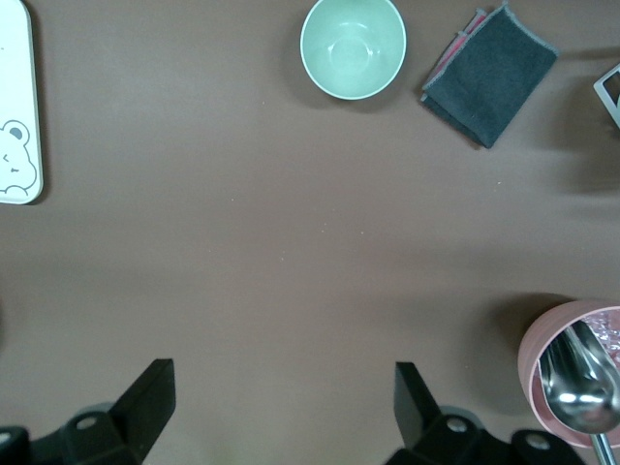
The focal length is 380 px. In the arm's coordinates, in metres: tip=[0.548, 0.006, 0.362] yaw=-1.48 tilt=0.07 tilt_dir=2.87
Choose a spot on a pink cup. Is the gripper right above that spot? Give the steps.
Pink cup: at (563, 315)
Spot straight below the gripper: (308, 229)
Error right in the picture ≈ 0.316 m
Error up in the picture ≈ -0.098 m
Picture right, in the arm's axes = (cos(yaw), sin(yaw)) = (cos(-1.48), sin(-1.48)) = (0.091, -0.996)
Picture up, in the arm's axes = (-sin(yaw), cos(yaw)) = (0.996, 0.091)
Move = error right × picture right + error up × picture up = 0.316 × (0.091, -0.996) + (-0.098) × (0.996, 0.091) = (-0.069, -0.324) m
New position = tip + move = (0.548, 0.006) + (-0.069, -0.324) = (0.479, -0.318) m
Distance to move = √((-0.069)² + (-0.324)²) = 0.331 m
Lined up (within 0.02 m)? 0.331 ≥ 0.02, so no
